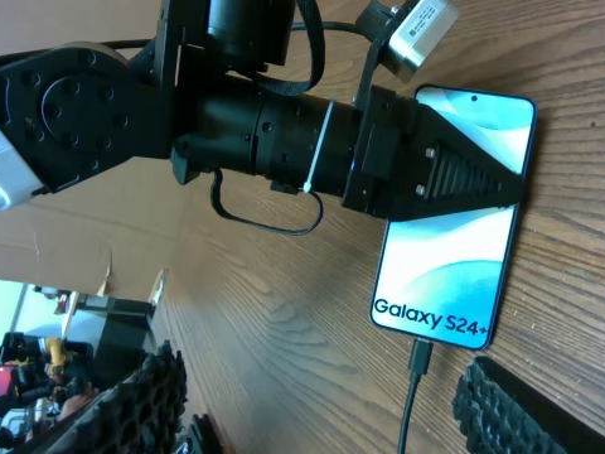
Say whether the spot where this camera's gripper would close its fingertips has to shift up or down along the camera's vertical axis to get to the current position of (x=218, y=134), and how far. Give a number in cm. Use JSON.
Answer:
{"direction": "up", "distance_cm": 8.6}

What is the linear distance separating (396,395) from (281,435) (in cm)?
16.8

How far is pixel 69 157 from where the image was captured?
0.203 m

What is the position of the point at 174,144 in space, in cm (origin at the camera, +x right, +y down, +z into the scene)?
(-7.3, -4.7, 24.1)

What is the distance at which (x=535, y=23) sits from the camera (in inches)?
10.76

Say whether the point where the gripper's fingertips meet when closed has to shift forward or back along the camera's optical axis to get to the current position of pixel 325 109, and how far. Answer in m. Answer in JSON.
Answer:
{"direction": "forward", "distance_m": 0.137}

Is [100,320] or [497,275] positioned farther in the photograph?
[100,320]

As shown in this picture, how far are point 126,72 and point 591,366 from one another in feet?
0.894

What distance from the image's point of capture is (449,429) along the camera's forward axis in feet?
0.838

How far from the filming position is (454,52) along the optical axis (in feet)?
1.092

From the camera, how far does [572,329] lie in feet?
0.680

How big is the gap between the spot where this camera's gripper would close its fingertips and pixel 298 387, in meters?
0.335

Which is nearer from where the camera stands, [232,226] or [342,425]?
[342,425]

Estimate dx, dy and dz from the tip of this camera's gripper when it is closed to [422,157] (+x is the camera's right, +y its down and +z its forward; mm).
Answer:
(61, -74, 131)

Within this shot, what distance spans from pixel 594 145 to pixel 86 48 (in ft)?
0.883

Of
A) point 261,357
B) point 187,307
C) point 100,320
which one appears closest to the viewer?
point 261,357

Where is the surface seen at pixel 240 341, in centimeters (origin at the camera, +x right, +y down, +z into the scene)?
(-8.0, 14.9, 54.1)

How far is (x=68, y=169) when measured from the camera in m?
0.206

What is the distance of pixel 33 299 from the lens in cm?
352.0

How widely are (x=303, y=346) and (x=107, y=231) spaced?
60.1cm

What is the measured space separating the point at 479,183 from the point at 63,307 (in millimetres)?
4049

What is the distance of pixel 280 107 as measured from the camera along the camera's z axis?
229 mm

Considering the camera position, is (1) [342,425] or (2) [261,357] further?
(2) [261,357]

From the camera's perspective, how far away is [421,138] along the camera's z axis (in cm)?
22.2

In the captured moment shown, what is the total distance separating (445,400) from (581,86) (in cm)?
21.5

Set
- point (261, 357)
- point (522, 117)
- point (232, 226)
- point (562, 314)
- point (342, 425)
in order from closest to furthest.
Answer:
point (562, 314) < point (522, 117) < point (342, 425) < point (261, 357) < point (232, 226)

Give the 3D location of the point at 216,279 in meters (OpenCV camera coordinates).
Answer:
(-0.136, 0.083, 0.665)
